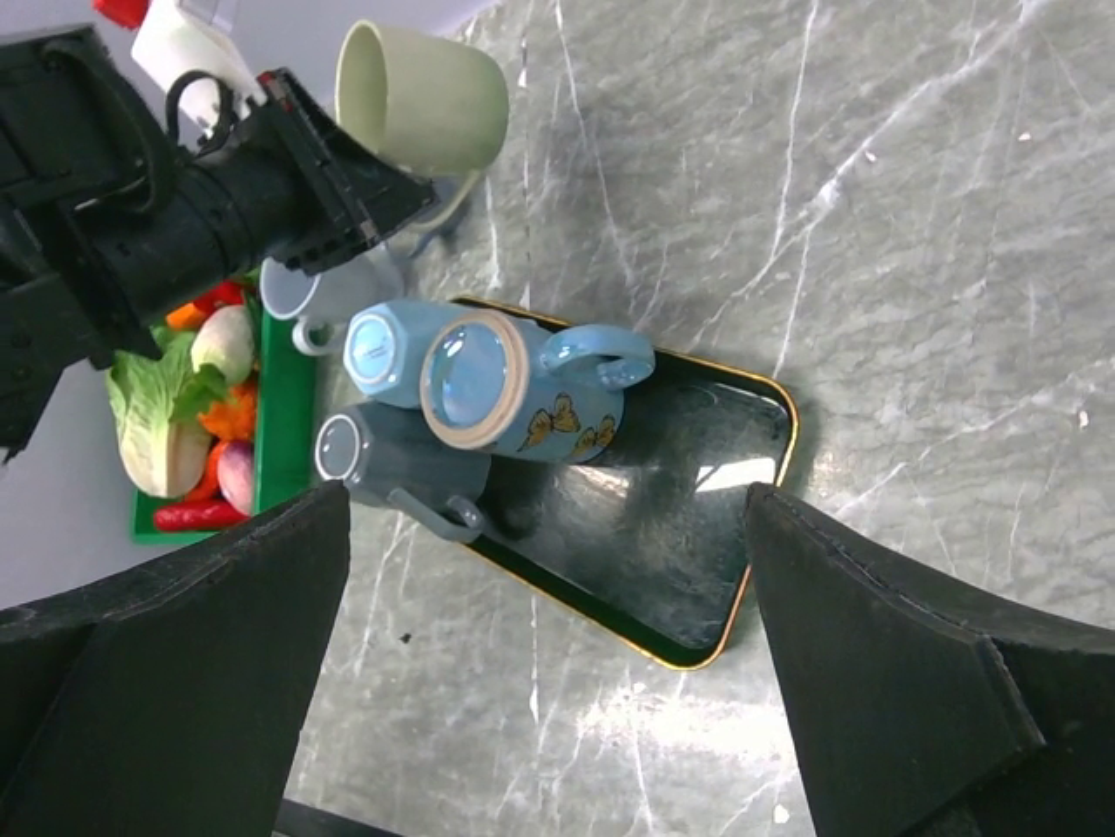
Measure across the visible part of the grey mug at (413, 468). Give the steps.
True span ~ 12.4 cm
Edges: (320, 429), (478, 495)
Apparent span = sqrt((478 - 320)**2 + (495 - 429)**2) = 171 px
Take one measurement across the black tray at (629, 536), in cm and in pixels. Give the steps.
True span ~ 18.3 cm
Edges: (587, 618), (678, 354)
Apparent span = sqrt((678 - 587)**2 + (618 - 354)**2) = 279 px
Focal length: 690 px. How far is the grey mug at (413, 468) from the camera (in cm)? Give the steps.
Distance from the camera = focal length * true span / apparent span = 690 * 12.4 / 171 = 50.0 cm
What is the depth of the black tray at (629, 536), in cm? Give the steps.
Distance from the camera = focal length * true span / apparent span = 690 * 18.3 / 279 = 45.3 cm
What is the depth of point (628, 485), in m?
0.465
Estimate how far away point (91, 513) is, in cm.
74.1
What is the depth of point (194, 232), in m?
0.312
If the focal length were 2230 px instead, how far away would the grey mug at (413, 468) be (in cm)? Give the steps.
Distance from the camera = focal length * true span / apparent span = 2230 * 12.4 / 171 = 161.7 cm
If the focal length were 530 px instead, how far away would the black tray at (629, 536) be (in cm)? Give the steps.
Distance from the camera = focal length * true span / apparent span = 530 * 18.3 / 279 = 34.8 cm
